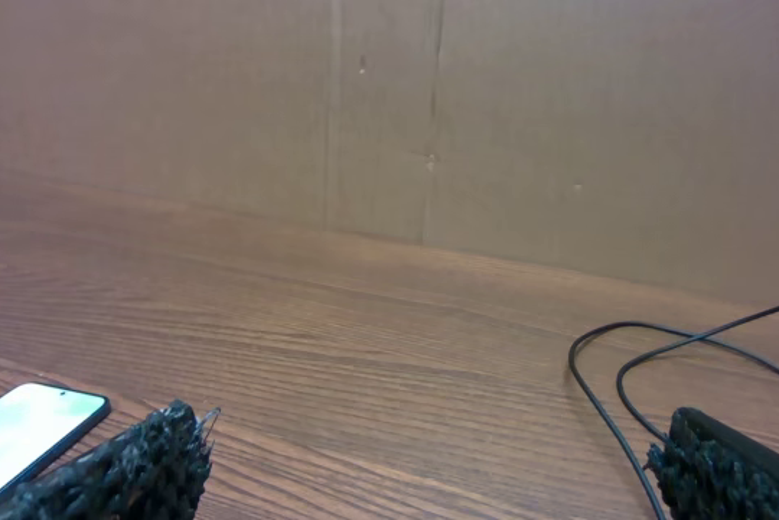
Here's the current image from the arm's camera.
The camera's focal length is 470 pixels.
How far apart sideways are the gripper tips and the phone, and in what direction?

Should be 27.3 cm left.

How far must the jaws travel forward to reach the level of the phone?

It's 17.0 cm.

